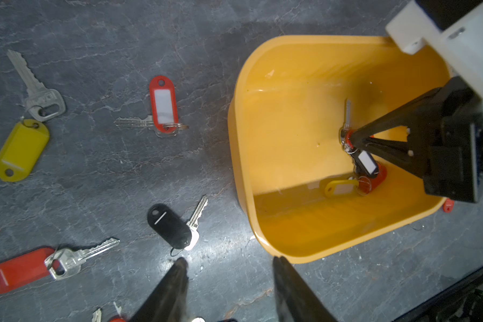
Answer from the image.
Operator: Which vertical direction, in this photo, should the gripper move to close the distance between itself and the red tag at <165, 113>?
Robot: Up
Operator: Down or up in the picture: which way must the black-tagged key at <165, 222> go to end up at the red tag at <165, 113>?
Robot: Up
Operator: Taking the yellow tag at <338, 188> as the fixed target, in which direction, right or left, must the black-tagged key at <165, 222> travel within the frame?
Robot: Right
Operator: From the camera's view, to reach the yellow tag at <338, 188>, which way must the red tag at <165, 113> travel horizontally?
Robot: Right
Operator: Compared to the yellow tag at <338, 188>, is the red tag at <165, 113> down or up on screen?
Robot: Up
Operator: Assess: does a 3 cm forward motion of the gripper take the fingertips past the black-tagged key at <165, 222>?
Robot: Nope
